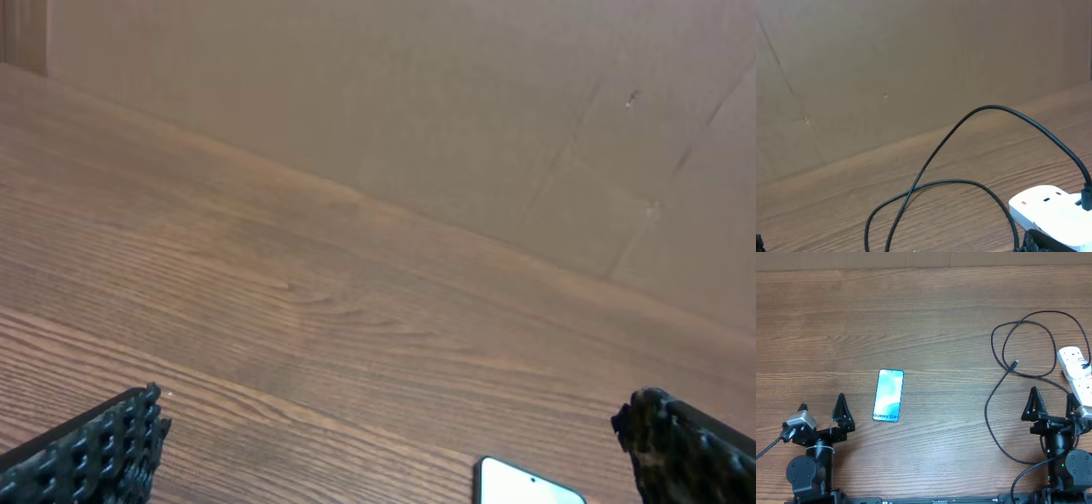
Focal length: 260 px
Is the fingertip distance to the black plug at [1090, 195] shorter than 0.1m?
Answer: Nope
